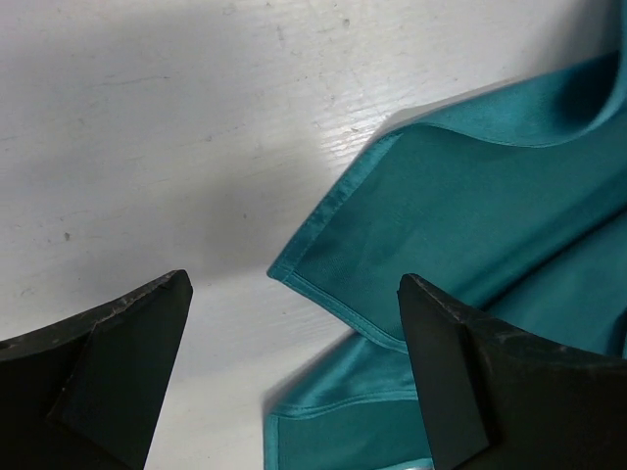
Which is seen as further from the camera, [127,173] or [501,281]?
[501,281]

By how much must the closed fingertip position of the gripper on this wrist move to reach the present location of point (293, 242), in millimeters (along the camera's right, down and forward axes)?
(0, -15, 22)

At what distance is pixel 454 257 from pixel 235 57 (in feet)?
0.455

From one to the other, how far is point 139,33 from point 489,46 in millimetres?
130

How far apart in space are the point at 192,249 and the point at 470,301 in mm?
152

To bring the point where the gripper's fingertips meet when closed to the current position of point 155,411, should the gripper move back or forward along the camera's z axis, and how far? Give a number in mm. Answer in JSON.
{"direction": "back", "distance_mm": 30}

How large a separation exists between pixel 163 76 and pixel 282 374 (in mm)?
155

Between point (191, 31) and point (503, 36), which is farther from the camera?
point (503, 36)

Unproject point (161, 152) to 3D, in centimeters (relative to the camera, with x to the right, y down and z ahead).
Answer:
(-5.4, -3.2, 14.2)

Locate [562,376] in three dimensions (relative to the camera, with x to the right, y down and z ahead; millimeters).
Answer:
(36, 19, 54)

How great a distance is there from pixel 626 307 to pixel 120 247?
299 mm

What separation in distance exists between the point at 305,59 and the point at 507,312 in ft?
0.585

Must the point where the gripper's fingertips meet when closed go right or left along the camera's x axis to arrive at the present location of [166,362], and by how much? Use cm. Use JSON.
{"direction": "left", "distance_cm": 4.2}

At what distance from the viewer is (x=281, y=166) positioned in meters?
0.155

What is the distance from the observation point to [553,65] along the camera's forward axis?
0.160m

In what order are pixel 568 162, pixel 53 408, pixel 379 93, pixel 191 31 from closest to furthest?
pixel 53 408, pixel 191 31, pixel 379 93, pixel 568 162

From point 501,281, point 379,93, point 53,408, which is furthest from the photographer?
point 501,281

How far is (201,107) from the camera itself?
0.138 m

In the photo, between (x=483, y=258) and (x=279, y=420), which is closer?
(x=483, y=258)

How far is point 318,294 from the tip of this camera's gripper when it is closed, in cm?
4.1

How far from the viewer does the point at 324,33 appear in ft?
0.445

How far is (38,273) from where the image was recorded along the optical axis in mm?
152

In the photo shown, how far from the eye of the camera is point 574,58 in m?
0.161

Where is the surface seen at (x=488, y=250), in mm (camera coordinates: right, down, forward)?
(95, 6, 199)

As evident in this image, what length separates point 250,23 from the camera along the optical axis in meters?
0.129

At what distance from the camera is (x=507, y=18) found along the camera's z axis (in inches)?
5.79

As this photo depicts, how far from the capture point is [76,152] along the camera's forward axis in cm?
13.5
